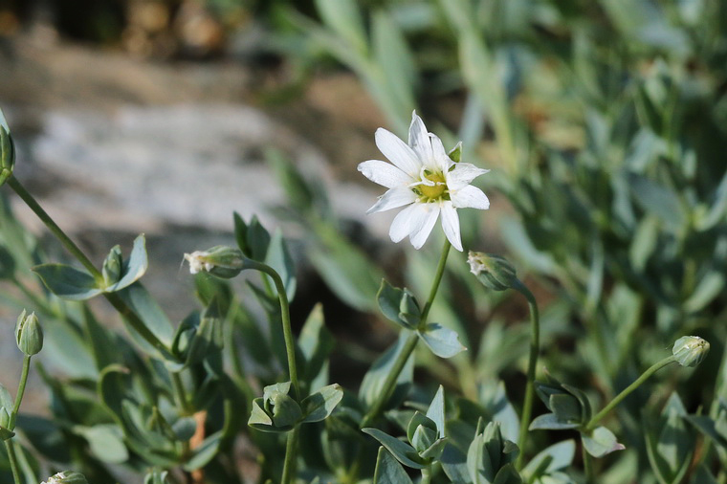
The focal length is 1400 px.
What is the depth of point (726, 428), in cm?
21.7
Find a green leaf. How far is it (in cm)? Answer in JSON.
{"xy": [67, 281], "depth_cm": 20.6}
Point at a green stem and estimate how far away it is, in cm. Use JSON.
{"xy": [409, 345], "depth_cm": 20.6}
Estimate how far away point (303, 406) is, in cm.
19.8
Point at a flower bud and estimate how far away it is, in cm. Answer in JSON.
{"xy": [216, 261], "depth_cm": 18.6}
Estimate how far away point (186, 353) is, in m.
0.21
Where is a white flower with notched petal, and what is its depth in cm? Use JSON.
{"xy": [422, 185], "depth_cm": 19.7}
